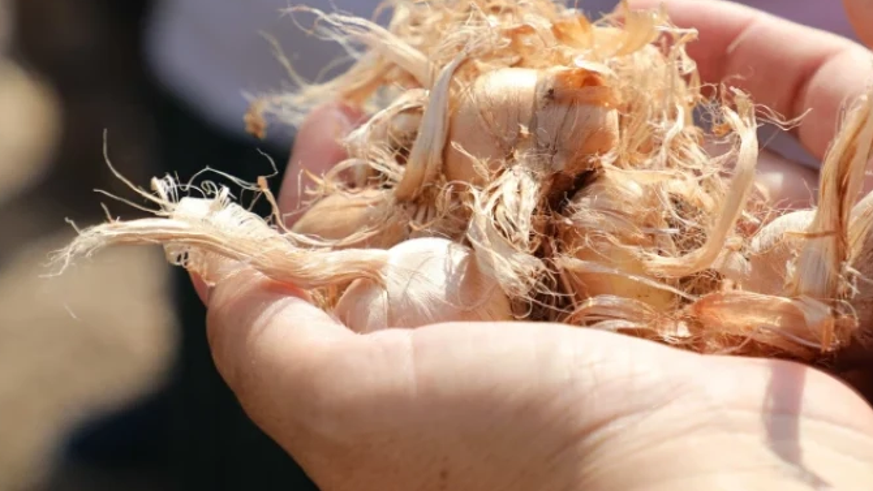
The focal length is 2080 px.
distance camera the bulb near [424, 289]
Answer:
Approximately 37.1 cm.
